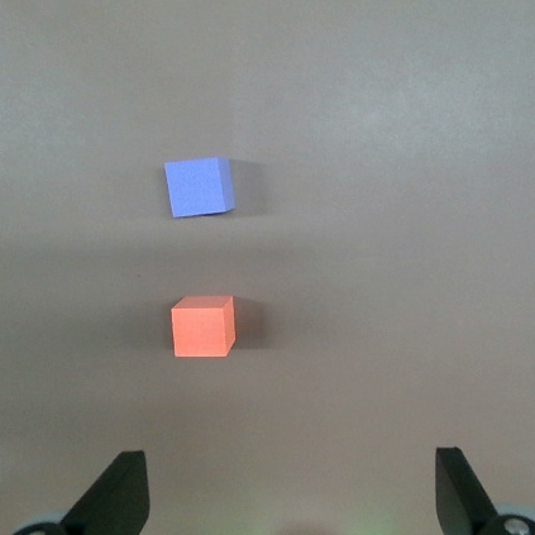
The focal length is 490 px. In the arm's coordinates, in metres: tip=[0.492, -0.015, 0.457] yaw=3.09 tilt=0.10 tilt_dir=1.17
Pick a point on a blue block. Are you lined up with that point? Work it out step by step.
Blue block: at (199, 182)
Spot straight below the gripper: (324, 250)
Gap right in the image ≈ -0.136 m
Gap up in the image ≈ 0.085 m
Image right, in the arm's axes = (cos(yaw), sin(yaw)) = (cos(3.09), sin(3.09)) = (-0.999, 0.052)
Image up, in the arm's axes = (-sin(yaw), cos(yaw)) = (-0.052, -0.999)
Move = gap right * image right + gap up * image up = -0.136 * (-0.999, 0.052) + 0.085 * (-0.052, -0.999) = (0.131, -0.092) m
Target = tip + move = (0.492, -0.015) + (0.131, -0.092) = (0.623, -0.107) m
Distance to move = sqrt(0.131^2 + (-0.092)^2) = 0.160 m
Lined up (within 0.02 m)? 0.160 >= 0.02, so no
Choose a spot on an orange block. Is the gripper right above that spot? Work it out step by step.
Orange block: at (201, 318)
Spot straight below the gripper: (324, 250)
Gap right in the image ≈ -0.144 m
Gap up in the image ≈ -0.070 m
Image right, in the arm's axes = (cos(yaw), sin(yaw)) = (cos(3.09), sin(3.09)) = (-0.999, 0.052)
Image up, in the arm's axes = (-sin(yaw), cos(yaw)) = (-0.052, -0.999)
Move = gap right * image right + gap up * image up = -0.144 * (-0.999, 0.052) + (-0.070) * (-0.052, -0.999) = (0.147, 0.062) m
Target = tip + move = (0.492, -0.015) + (0.147, 0.062) = (0.639, 0.047) m
Distance to move = sqrt(0.147^2 + 0.062^2) = 0.160 m
Lined up (within 0.02 m)? 0.160 >= 0.02, so no
